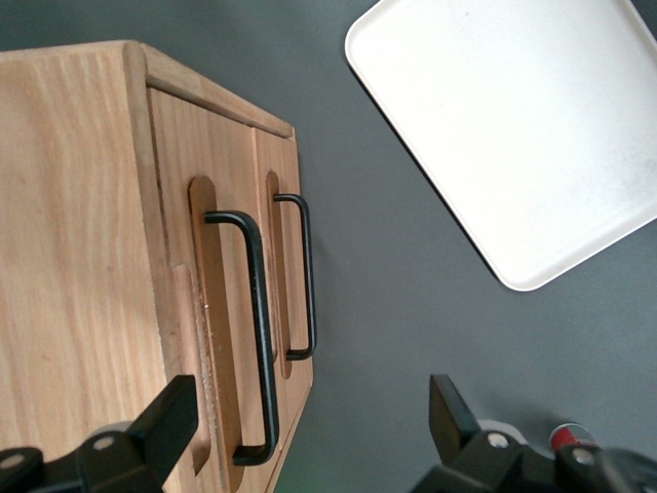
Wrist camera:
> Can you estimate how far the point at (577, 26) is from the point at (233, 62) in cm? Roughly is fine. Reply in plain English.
They're about 40 cm apart.
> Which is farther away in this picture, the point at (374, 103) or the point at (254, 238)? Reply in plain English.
The farther one is the point at (374, 103).
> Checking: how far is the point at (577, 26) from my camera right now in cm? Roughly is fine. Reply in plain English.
43 cm.
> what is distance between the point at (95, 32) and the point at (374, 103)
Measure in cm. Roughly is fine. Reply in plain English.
roughly 37 cm
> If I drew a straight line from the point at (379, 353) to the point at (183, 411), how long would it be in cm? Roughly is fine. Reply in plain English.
About 43 cm apart.
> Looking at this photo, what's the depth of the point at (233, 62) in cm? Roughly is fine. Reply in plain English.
49 cm from the camera.
